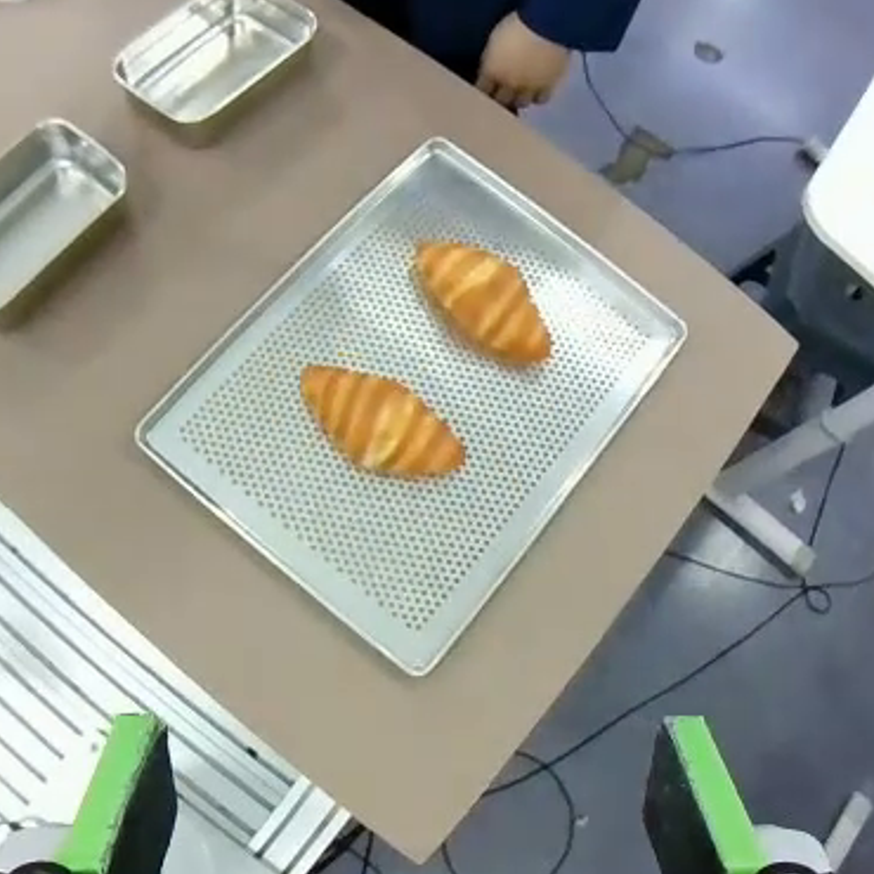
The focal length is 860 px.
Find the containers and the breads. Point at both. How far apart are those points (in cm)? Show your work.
Containers: at (20, 213), depth ~ 71.1 cm
Breads: at (383, 421), depth ~ 66.2 cm
Gap across the image ~ 40.0 cm
Depth gap = 71.1 - 66.2 = 4.9 cm
Straight-line distance = sqrt(gap across the image**2 + depth gap**2) = sqrt(40.0**2 + 4.9**2) = 40.3 cm
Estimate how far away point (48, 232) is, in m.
0.709
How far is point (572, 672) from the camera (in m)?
0.682
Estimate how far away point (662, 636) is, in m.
1.623
